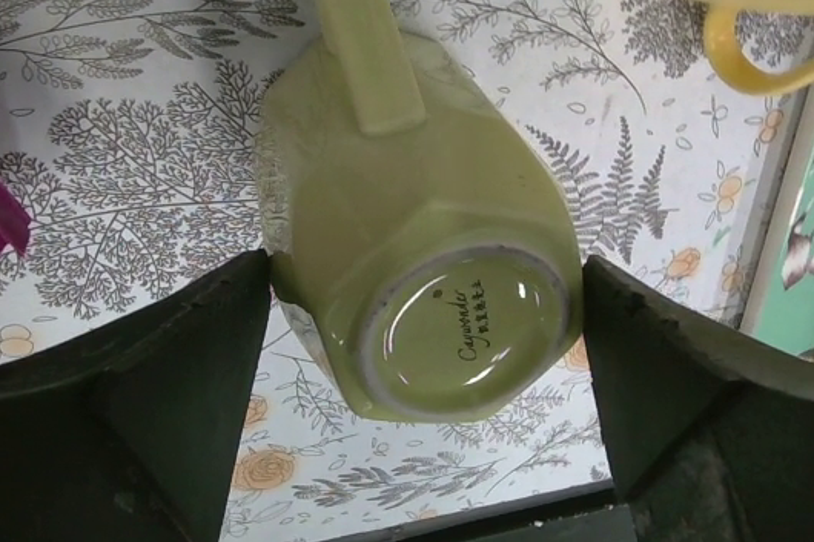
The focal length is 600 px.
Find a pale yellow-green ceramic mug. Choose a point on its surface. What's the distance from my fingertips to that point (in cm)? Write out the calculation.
Where the fingertips would meet: at (421, 264), depth ~ 14.9 cm
Pale yellow-green ceramic mug: at (421, 241), depth ~ 10.9 cm
Ahead = object depth - fingertip depth = 10.9 - 14.9 = -4.0 cm
Right of the fingertips ~ 0.1 cm
Down from the fingertips ~ -0.9 cm
Total distance = sqrt(ahead**2 + right**2 + down**2) = sqrt((-4.0)**2 + 0.1**2 + (-0.9)**2) = 4.1 cm
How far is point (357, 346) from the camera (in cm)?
11.2
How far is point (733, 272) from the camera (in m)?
0.312
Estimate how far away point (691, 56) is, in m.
0.247
